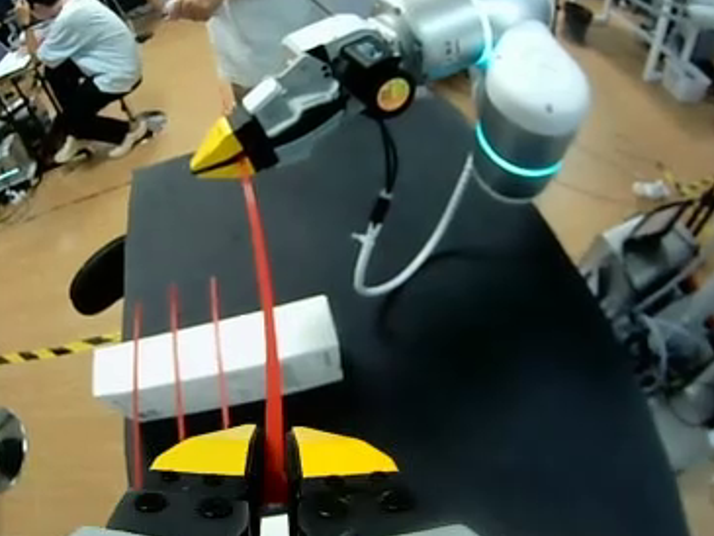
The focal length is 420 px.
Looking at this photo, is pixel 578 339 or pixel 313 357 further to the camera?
pixel 578 339

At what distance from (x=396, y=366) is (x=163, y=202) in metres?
0.51

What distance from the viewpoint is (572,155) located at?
1.90m

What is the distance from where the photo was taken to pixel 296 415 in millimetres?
478

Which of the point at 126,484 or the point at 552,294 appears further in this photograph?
the point at 126,484

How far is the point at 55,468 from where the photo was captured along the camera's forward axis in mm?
1065

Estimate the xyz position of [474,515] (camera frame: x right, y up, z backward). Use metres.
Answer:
(0.147, -0.281, -0.403)

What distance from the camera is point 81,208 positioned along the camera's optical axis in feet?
5.92

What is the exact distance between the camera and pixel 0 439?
42.63 inches

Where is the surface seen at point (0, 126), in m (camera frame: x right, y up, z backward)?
(-2.262, 0.927, -1.827)

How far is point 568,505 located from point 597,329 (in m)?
0.25

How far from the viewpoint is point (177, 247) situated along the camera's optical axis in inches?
24.96

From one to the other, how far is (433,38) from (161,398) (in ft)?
1.51

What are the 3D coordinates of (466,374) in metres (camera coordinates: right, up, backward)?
(0.142, -0.134, -0.504)

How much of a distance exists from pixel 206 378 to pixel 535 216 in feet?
1.82

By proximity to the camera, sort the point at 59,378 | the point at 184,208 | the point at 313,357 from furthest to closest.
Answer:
1. the point at 59,378
2. the point at 184,208
3. the point at 313,357

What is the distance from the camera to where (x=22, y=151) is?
1.81m

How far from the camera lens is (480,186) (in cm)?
68.4

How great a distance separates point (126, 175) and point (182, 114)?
0.57 m

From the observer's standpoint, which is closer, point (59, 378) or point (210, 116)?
point (59, 378)

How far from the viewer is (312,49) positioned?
0.970 ft

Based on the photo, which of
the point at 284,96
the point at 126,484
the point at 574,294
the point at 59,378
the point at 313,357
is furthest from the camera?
the point at 59,378

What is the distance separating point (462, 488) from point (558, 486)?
12.6 cm
